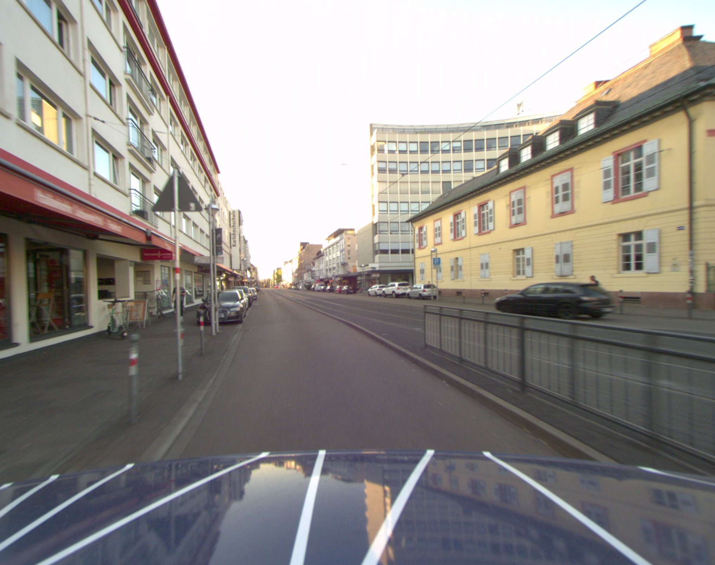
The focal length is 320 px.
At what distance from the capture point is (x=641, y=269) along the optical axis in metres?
20.5

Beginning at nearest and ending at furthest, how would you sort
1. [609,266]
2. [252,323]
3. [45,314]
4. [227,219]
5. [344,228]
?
[45,314]
[252,323]
[609,266]
[227,219]
[344,228]

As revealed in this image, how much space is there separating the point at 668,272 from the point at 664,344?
10624 mm

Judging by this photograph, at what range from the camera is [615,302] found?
11.7m

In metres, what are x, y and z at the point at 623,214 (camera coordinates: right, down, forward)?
(13.06, -3.35, 17.70)

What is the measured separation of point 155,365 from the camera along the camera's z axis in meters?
6.41

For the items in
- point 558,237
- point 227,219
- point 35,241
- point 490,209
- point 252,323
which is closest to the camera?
point 35,241

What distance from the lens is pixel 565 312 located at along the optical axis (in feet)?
42.4

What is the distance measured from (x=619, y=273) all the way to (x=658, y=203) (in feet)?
11.8

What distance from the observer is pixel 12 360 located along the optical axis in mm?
5934

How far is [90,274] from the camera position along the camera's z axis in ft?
29.6

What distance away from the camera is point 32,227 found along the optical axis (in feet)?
21.1

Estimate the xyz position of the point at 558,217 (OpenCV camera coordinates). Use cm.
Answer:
(1199, -393, 2111)

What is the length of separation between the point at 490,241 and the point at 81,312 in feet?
86.4

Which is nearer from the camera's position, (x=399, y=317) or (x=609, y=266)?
(x=399, y=317)

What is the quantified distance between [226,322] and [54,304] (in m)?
5.38

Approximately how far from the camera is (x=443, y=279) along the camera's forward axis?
3358cm

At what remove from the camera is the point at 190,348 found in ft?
27.1

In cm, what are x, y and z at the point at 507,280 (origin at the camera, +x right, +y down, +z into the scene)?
(1089, -9, 2529)

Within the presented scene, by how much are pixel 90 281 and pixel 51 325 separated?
1.61 meters

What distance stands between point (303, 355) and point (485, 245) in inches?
922

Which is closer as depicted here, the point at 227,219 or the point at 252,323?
the point at 252,323

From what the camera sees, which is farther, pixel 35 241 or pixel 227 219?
pixel 227 219
